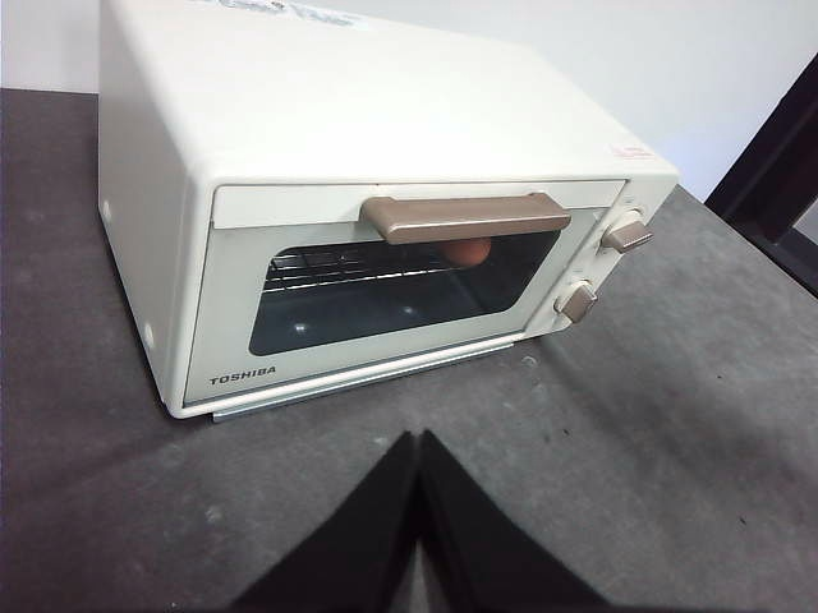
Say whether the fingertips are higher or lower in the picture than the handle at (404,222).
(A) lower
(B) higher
A
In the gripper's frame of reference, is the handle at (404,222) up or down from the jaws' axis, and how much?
up by 1.0 cm
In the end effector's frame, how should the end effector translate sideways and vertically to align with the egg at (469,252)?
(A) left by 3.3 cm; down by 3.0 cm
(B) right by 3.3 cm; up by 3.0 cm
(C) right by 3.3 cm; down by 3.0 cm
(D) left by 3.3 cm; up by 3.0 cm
C
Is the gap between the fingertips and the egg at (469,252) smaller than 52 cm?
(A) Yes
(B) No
A
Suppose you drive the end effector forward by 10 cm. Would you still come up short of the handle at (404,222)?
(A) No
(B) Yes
B
